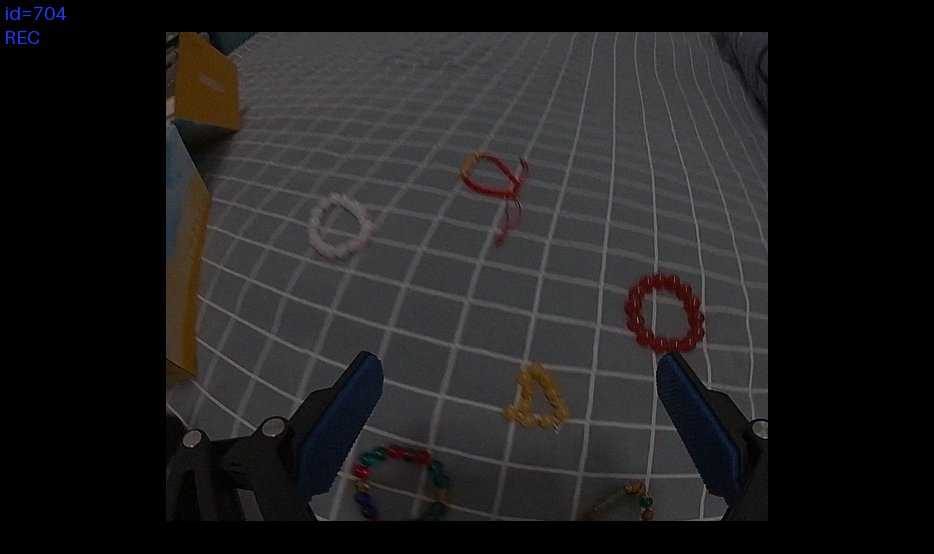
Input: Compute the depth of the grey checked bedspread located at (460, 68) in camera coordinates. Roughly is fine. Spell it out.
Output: Five hundred sixteen millimetres
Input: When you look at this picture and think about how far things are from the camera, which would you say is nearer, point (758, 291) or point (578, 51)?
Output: Point (758, 291)
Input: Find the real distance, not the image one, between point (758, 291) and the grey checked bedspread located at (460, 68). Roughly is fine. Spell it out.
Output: Five hundred sixty millimetres
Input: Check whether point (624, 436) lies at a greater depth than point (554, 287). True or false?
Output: False
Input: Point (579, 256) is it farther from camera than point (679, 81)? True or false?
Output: False
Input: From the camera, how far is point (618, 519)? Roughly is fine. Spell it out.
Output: One hundred sixty-three millimetres
